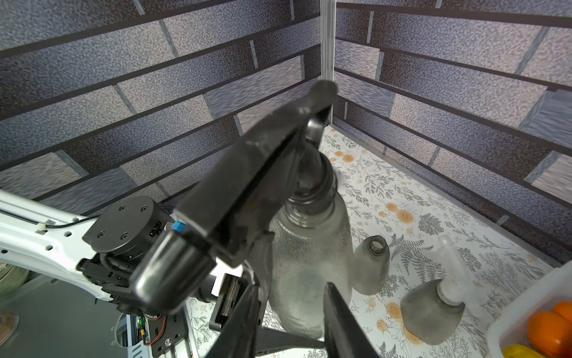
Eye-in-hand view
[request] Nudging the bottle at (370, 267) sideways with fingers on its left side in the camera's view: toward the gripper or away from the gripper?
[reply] Away from the gripper.
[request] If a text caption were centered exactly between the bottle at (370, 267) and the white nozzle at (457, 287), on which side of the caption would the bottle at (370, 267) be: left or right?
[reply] Left.
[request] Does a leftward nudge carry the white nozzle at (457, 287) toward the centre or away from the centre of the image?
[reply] Toward the centre.
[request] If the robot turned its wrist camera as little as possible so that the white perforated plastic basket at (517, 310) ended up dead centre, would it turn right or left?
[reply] Right.
